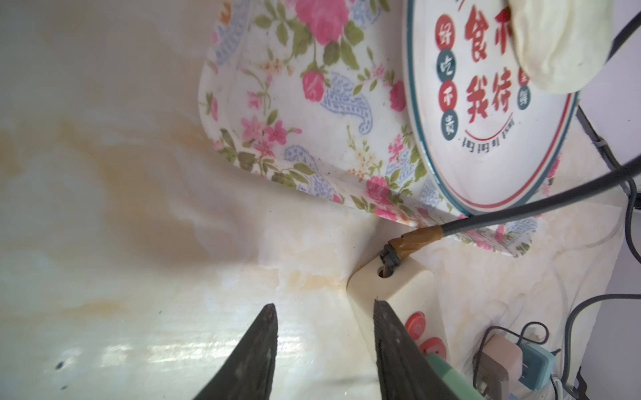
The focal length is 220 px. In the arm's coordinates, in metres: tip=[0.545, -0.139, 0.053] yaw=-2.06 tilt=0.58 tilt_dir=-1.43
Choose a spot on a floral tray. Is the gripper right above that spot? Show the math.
Floral tray: at (301, 90)
Where the gripper would land: (294, 281)
Offset right in the picture ~ 0.003 m
Offset up in the picture ~ 0.094 m
Picture right, in the arm's axes = (cos(yaw), sin(yaw)) = (cos(-2.06), sin(-2.06)) = (-0.470, -0.883)
Picture up, in the arm's axes = (-sin(yaw), cos(yaw)) = (0.883, -0.470)
Move = offset right * picture right + offset up * picture up = 0.003 * (-0.470, -0.883) + 0.094 * (0.883, -0.470) = (0.082, -0.047) m
New position = tip + move = (0.545, -0.139) + (0.082, -0.047) = (0.627, -0.186) m
Length of the move = sqrt(0.082**2 + (-0.047)**2) = 0.095 m
Lined up (within 0.02 m)? 0.095 >= 0.02, so no
